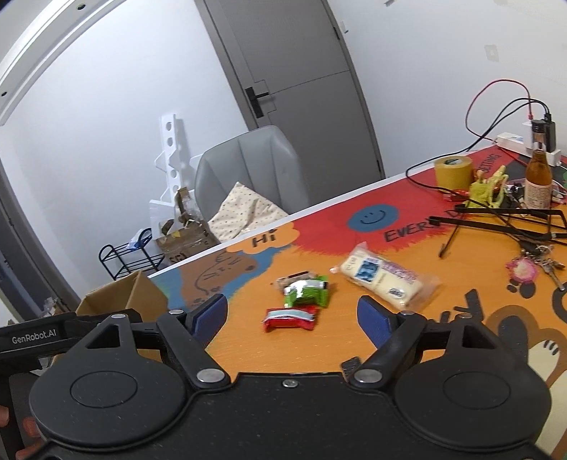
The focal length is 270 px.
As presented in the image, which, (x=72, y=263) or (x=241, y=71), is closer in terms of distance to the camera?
(x=241, y=71)

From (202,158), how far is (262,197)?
1.103ft

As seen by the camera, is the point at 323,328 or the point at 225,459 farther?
the point at 323,328

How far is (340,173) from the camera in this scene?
204.6 centimetres

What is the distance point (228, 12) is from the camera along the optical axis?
1426mm

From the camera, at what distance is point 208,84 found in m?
1.68

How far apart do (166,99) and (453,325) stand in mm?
2116

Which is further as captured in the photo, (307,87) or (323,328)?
(307,87)

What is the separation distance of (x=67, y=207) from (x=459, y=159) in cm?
286.6

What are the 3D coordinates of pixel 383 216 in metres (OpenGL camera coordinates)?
(0.179, 0.025, -0.460)

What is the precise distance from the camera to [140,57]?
4.957 ft

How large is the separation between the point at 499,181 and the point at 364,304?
0.40 meters

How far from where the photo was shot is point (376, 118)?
173.6cm

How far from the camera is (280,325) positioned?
328mm

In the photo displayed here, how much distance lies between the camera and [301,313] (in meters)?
0.32

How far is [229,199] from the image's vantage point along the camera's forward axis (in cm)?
110.8

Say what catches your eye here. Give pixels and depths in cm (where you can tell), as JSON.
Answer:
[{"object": "green snack packet", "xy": [307, 291], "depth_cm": 33.6}, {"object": "small brownish wrapped snack", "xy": [294, 276], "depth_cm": 37.5}, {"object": "brown bottle", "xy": [539, 180]}, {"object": "red snack packet", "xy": [290, 319], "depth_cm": 31.6}, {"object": "colourful table mat", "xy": [354, 342], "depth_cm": 27.0}]

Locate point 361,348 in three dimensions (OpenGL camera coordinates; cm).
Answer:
(8.3, -12.7, -25.9)
